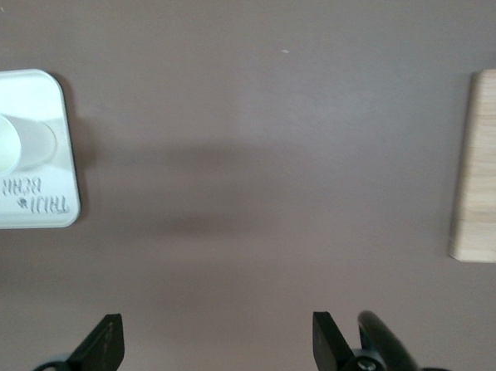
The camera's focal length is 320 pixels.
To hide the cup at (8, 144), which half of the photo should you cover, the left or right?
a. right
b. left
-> b
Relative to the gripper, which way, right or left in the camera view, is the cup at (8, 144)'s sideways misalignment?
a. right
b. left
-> b
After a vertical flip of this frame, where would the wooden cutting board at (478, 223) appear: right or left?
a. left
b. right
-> b
